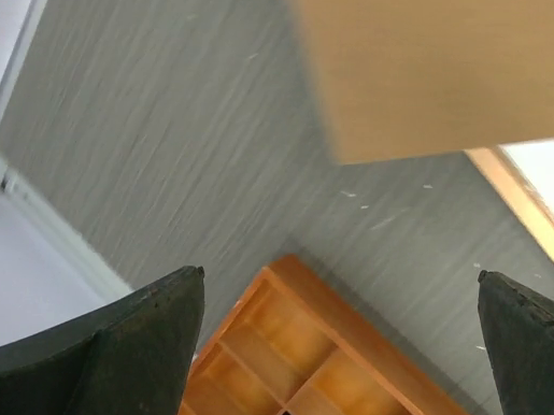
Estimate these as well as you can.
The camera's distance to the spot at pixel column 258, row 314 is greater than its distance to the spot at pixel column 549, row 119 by 29cm.
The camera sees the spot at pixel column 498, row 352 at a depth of 12cm.
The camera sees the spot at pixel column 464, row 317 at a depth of 36cm.
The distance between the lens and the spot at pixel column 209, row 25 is 43cm.
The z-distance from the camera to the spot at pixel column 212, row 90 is 43cm.
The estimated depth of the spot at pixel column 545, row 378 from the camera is 9cm.
